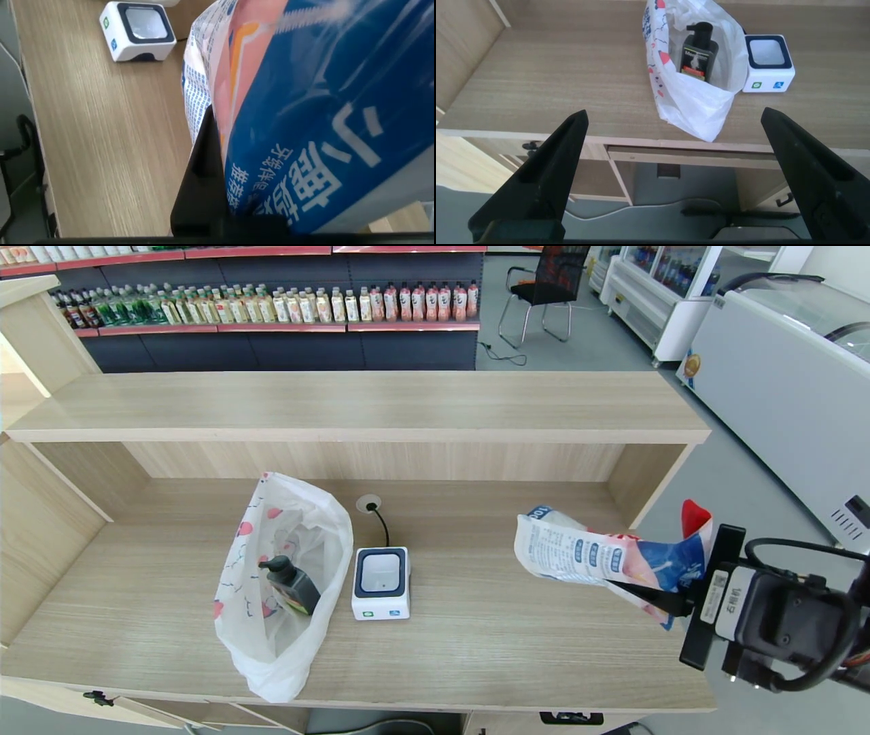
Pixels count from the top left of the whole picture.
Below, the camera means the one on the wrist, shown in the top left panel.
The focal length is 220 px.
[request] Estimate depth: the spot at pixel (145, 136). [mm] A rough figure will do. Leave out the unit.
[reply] 408
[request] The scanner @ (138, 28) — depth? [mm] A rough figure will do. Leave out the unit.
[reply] 402
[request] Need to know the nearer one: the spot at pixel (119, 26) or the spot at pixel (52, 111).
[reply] spot at pixel (52, 111)
